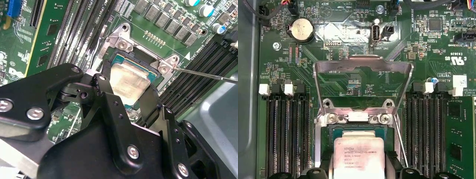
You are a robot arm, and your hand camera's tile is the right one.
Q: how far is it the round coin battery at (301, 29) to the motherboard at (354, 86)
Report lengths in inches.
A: Around 2.8 inches.
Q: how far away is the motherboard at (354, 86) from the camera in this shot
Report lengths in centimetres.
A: It's roughly 16.3 centimetres from the lens.
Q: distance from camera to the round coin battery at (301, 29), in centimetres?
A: Roughly 15.7 centimetres from the viewpoint.
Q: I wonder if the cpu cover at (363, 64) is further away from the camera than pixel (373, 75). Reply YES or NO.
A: NO
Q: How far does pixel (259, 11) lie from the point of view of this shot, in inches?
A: The camera is 6.2 inches from pixel (259, 11).
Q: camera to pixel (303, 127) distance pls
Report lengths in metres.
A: It's roughly 0.158 metres from the lens.
